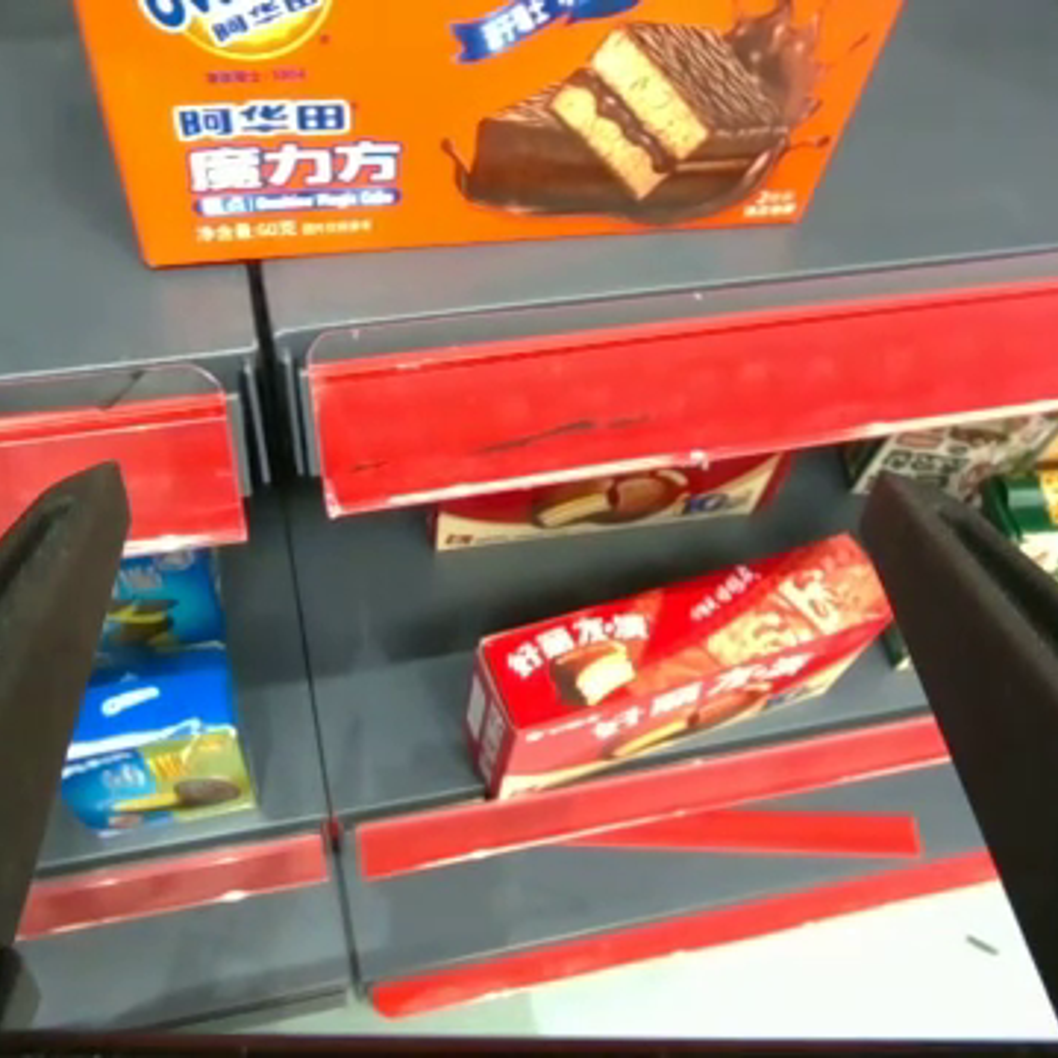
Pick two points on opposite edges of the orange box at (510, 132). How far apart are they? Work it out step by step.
Actual span ~ 18.5 cm
Endpoints: (110, 132), (841, 132)
Span in pixels = 841 - 110 = 731 px
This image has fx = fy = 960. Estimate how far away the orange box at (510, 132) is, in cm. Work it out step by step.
Depth = focal length * actual span / span in pixels = 960 * 18.5 / 731 = 24.3 cm
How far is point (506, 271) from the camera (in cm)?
26.1
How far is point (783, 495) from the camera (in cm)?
72.3
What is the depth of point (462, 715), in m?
0.627
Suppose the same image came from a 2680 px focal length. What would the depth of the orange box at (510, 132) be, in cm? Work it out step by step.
Depth = focal length * actual span / span in pixels = 2680 * 18.5 / 731 = 67.8 cm
